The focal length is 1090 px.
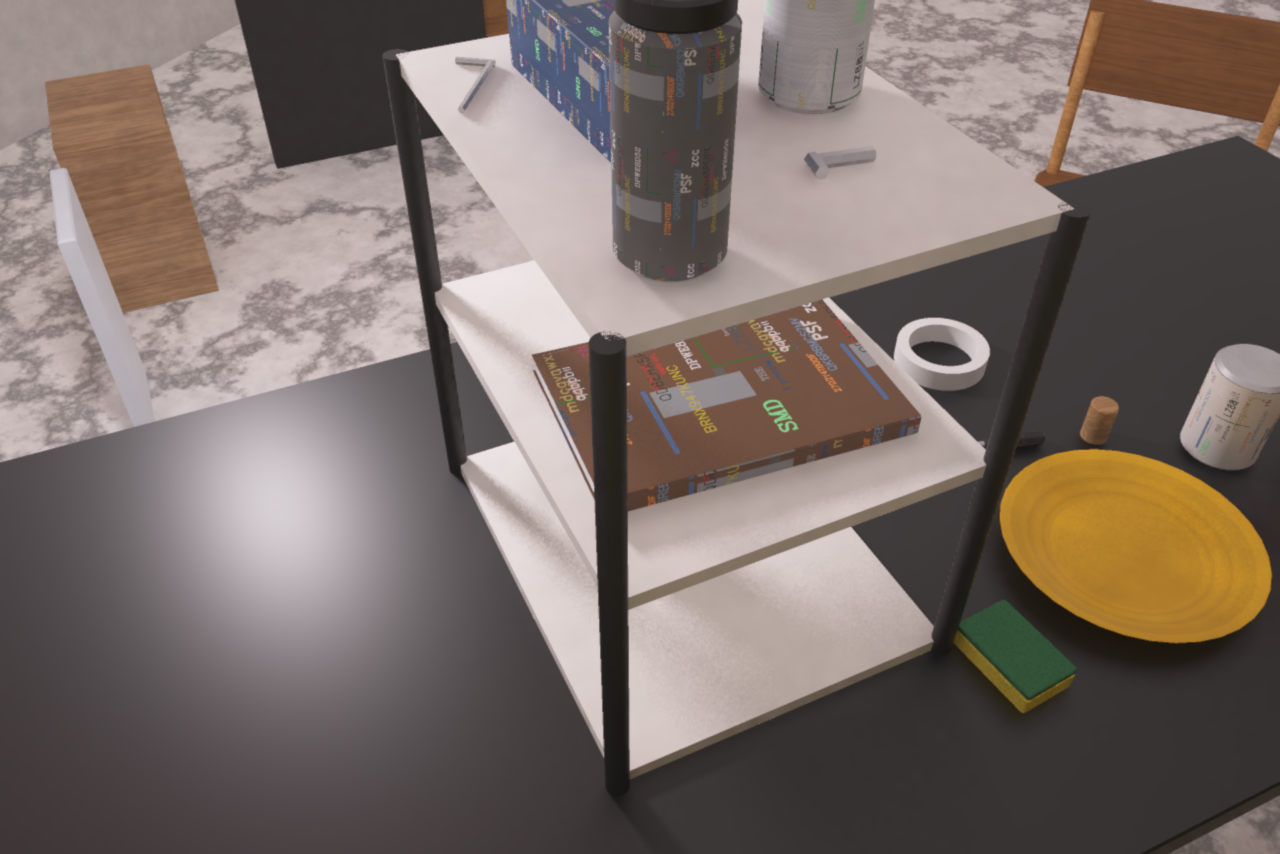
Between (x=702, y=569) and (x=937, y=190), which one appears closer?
(x=937, y=190)

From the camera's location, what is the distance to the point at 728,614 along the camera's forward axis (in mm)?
951

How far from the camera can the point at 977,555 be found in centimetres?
84.9

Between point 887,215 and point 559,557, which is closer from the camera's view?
point 887,215

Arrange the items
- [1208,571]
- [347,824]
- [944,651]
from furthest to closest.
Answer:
[1208,571]
[944,651]
[347,824]

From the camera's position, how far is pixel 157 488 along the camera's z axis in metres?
1.082

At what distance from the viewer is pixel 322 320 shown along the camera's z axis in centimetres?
280.0

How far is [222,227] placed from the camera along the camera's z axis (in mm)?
3128

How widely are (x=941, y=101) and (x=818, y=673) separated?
10.624 ft

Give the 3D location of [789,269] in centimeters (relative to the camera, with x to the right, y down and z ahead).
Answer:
(8.3, -8.7, 60.5)

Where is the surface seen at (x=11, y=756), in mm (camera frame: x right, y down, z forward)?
(-496, 260, 862)

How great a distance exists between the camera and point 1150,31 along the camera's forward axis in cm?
219.0

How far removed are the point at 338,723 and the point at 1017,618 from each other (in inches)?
22.59

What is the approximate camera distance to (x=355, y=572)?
3.289ft

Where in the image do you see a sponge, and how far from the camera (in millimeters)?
[1014, 655], 905 millimeters

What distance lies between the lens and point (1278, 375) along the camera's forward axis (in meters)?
1.043

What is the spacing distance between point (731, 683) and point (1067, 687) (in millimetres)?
281

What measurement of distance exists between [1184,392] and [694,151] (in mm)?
873
